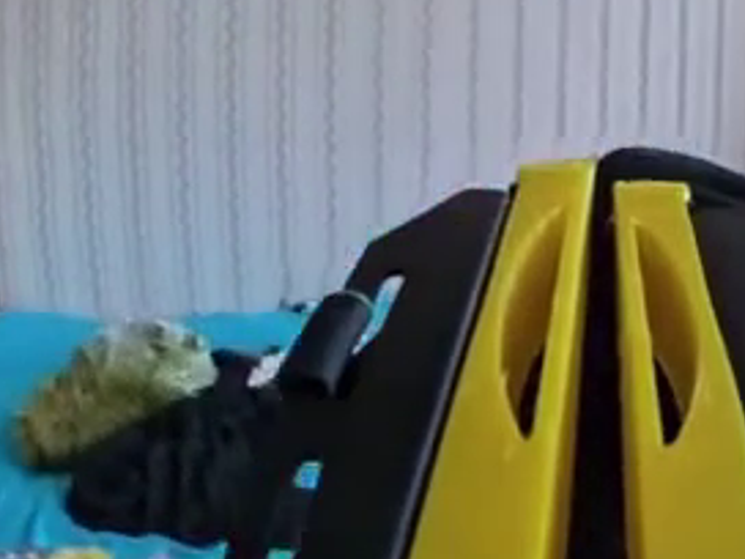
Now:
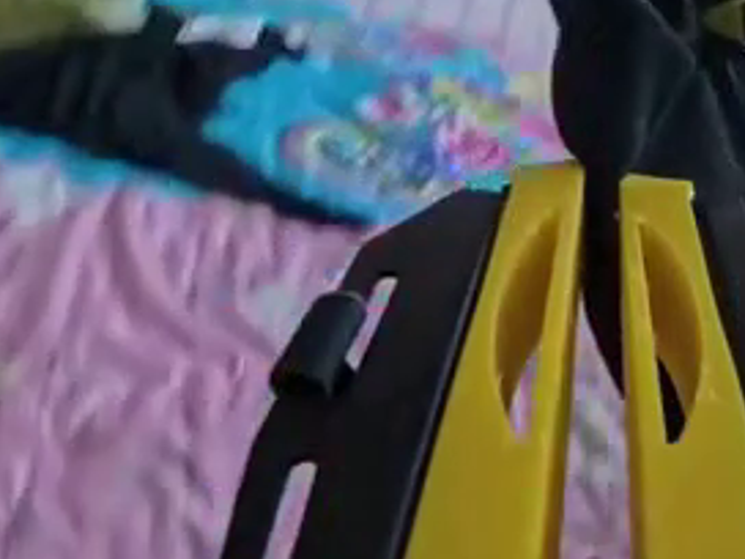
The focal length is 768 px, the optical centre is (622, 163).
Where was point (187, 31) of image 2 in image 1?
[259, 380]
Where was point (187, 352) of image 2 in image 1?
out of view
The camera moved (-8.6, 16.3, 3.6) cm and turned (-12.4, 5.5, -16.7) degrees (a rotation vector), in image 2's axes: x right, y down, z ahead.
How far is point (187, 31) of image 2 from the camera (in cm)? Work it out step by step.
Match in image 1: (259, 380)
Lens distortion: too large to triangulate
Depth by eye ≈ 152.6 cm
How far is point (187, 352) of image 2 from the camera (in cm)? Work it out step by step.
Match in image 1: out of view, so can't triangulate
Depth by eye ≈ 74.3 cm
